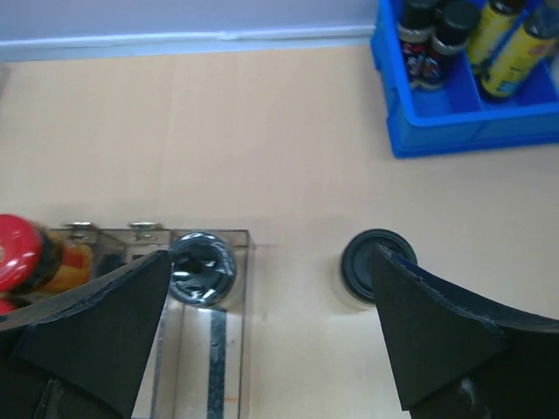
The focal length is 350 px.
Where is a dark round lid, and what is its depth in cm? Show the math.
Position in the image: (204, 266)
Edges: (202, 306), (204, 232)
Span in pixels = √((204 − 202)² + (306 − 232)²) = 74 px
True span ≈ 6.0 cm
Distance = focal length × true span ÷ span in pixels = 350 × 6.0 ÷ 74 = 28.4 cm
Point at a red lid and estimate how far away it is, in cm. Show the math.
Position in the image: (20, 239)
Edges: (20, 217), (20, 283)
Span in pixels = 283 − 217 = 66 px
True span ≈ 5.3 cm
Distance = focal length × true span ÷ span in pixels = 350 × 5.3 ÷ 66 = 28.1 cm
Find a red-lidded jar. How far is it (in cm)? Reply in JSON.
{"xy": [37, 259], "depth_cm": 27.9}
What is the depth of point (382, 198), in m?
0.410
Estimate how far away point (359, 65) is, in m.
0.472
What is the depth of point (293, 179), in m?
0.425
